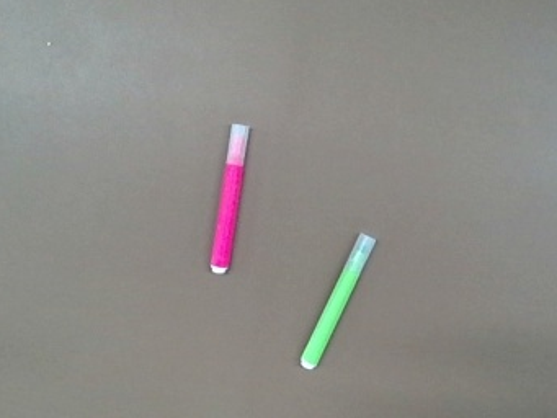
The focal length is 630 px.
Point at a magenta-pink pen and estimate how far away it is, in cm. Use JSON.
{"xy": [240, 133], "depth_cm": 55.1}
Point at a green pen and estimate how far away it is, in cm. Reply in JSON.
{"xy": [363, 247], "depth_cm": 55.8}
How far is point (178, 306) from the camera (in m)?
0.577
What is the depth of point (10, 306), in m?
0.581
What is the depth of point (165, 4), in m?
0.546
